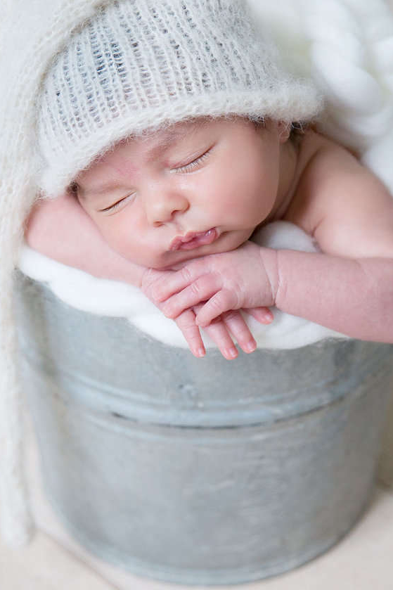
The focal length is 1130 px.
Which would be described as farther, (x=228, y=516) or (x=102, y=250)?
(x=228, y=516)

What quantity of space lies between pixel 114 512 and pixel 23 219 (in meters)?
0.30

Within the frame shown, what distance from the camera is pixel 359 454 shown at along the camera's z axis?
0.94m

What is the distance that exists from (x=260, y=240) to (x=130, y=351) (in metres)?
0.12

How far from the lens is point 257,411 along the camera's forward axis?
2.71 feet

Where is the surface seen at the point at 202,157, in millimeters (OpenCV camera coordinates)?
(4, -88, 717)

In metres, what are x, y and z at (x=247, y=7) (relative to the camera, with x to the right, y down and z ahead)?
(0.03, -0.19, 0.75)

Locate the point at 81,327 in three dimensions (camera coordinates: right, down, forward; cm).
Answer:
(-8, 2, 80)

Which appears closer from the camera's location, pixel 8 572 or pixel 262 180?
pixel 262 180

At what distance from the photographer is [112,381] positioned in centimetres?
83

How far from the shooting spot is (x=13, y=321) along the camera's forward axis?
828 millimetres

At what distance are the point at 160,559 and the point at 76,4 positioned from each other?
487mm

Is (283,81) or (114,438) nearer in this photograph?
(283,81)

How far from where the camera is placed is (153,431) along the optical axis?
85cm

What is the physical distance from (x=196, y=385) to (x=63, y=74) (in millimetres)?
239

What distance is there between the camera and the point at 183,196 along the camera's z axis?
28.2 inches

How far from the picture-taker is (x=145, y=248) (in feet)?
2.41

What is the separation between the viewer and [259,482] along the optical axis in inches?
35.0

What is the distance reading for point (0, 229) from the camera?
0.76 meters

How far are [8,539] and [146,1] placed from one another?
50 centimetres

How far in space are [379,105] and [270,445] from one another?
0.88 feet
